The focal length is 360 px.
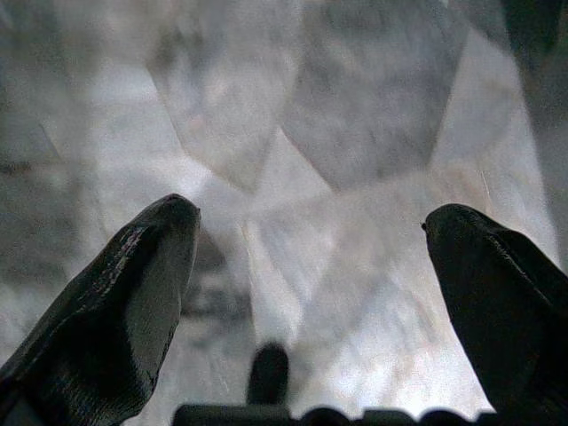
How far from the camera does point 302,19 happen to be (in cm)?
73.8

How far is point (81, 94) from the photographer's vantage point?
30.96 inches

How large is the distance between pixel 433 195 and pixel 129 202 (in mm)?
575

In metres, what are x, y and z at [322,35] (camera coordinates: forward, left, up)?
(0.732, -0.079, 0.357)

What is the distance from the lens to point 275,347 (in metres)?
0.626

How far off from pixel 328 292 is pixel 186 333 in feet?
0.859

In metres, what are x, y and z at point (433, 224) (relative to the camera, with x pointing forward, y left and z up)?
(0.100, -0.042, -0.004)

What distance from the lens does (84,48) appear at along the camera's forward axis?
32.08 inches

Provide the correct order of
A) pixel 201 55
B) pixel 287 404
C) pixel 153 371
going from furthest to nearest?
pixel 201 55, pixel 287 404, pixel 153 371

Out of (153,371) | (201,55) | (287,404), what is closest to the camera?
(153,371)

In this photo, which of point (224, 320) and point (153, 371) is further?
point (224, 320)

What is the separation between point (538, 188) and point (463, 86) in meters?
0.245

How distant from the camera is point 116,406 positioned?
6.3 cm

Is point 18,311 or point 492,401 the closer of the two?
point 492,401

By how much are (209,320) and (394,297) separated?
332 mm

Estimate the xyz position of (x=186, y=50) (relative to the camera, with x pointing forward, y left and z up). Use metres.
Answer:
(0.742, 0.201, 0.331)

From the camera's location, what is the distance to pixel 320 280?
2.130 feet

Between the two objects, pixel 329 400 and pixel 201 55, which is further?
pixel 201 55

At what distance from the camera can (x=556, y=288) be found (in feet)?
0.205

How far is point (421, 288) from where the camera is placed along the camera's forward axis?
2.108 ft

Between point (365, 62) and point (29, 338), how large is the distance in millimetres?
766

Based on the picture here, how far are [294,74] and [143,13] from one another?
1.254ft

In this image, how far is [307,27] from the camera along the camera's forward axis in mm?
735
